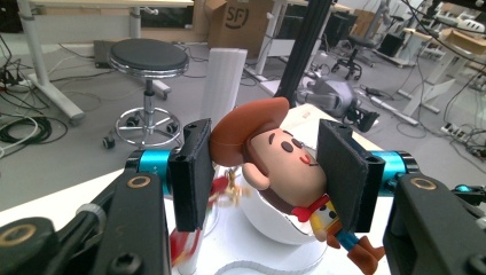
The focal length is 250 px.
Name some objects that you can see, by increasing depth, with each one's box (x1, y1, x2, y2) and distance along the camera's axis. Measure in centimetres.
- red toy figure: [210, 97, 384, 274], 11.9 cm
- white bowl: [236, 173, 316, 245], 27.6 cm
- white desk: [0, 104, 392, 275], 30.6 cm
- black round stool: [103, 39, 189, 149], 95.8 cm
- white desk: [17, 0, 194, 123], 130.0 cm
- cardboard box: [38, 6, 130, 16], 134.6 cm
- cardboard box: [440, 29, 486, 55], 197.6 cm
- white desk: [245, 0, 352, 81], 223.6 cm
- white desk: [371, 29, 486, 126], 230.1 cm
- cardboard box: [207, 0, 273, 58], 237.9 cm
- black office chair: [331, 34, 376, 80], 290.0 cm
- white desk: [374, 28, 432, 69], 390.5 cm
- cardboard box: [351, 9, 381, 37], 399.3 cm

